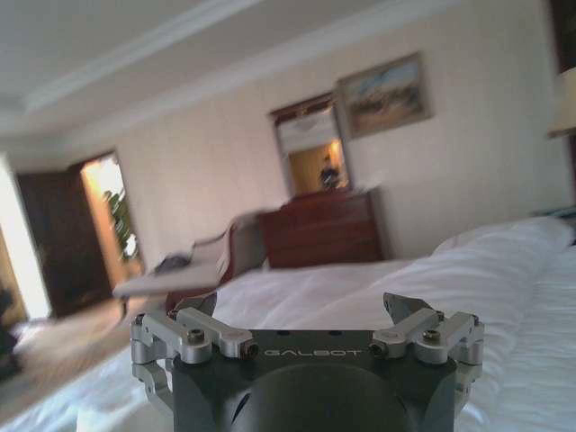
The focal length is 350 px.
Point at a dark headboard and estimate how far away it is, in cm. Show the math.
Location: (328, 227)
Edges: (263, 233), (376, 224)
Apparent size = sqrt((376 - 263)^2 + (233 - 224)^2) = 113 px
True size: about 108.5 cm
Distance = focal length * true size / apparent size = 350 * 108.5 / 113 = 336.1 cm
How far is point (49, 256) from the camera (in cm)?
453.3
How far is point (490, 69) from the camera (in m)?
2.896
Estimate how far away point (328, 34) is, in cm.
334.3
